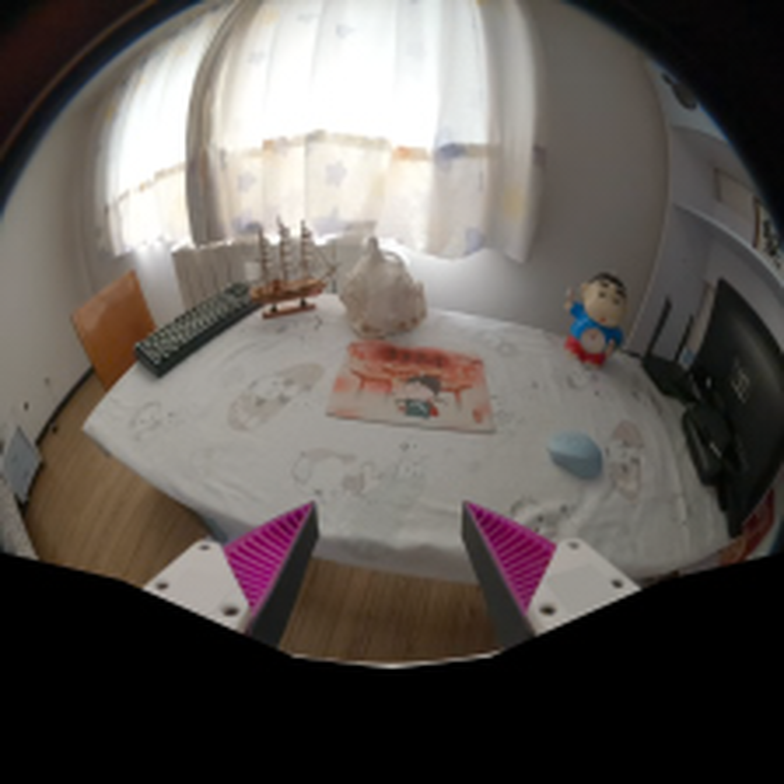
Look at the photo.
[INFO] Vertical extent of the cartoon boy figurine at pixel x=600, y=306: 20 cm
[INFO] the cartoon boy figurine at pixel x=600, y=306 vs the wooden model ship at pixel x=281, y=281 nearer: the cartoon boy figurine
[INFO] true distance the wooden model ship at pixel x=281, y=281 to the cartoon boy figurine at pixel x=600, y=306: 69 cm
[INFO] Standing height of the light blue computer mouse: 3 cm
